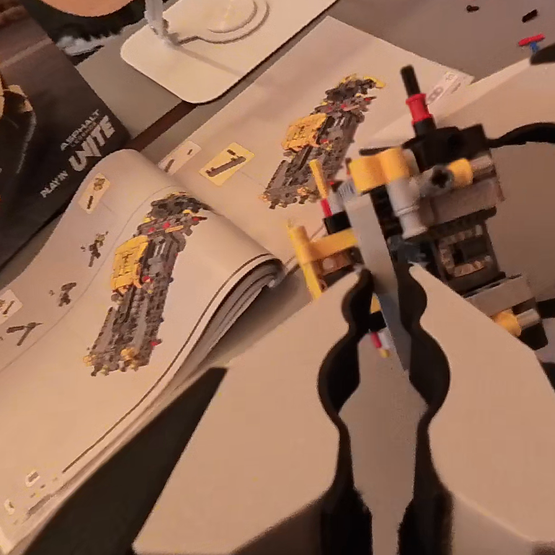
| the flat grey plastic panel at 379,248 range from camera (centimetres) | 14.2 |
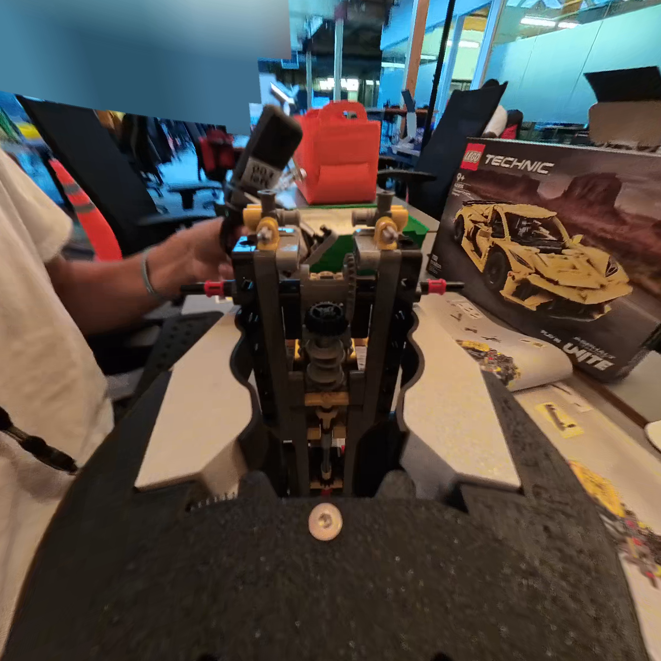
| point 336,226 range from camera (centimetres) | 73.2 |
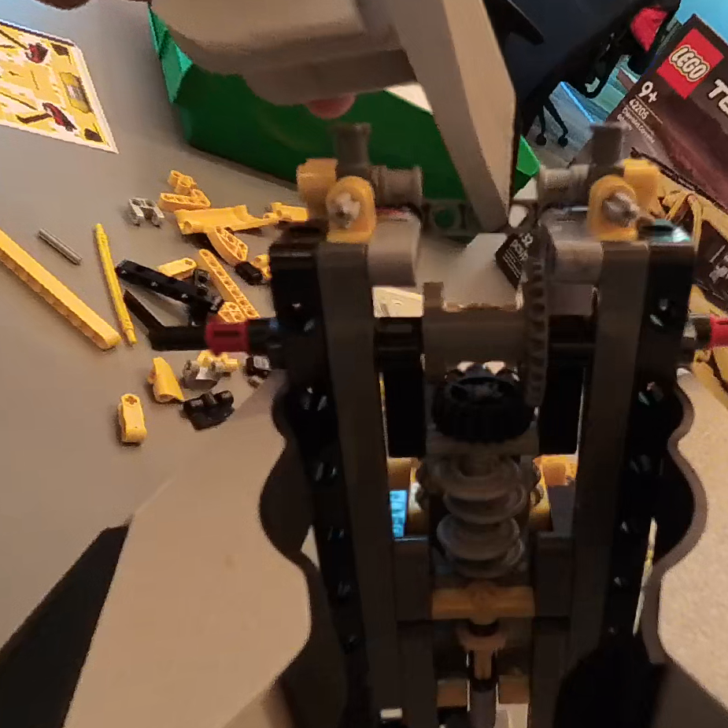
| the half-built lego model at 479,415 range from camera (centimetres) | 11.0 |
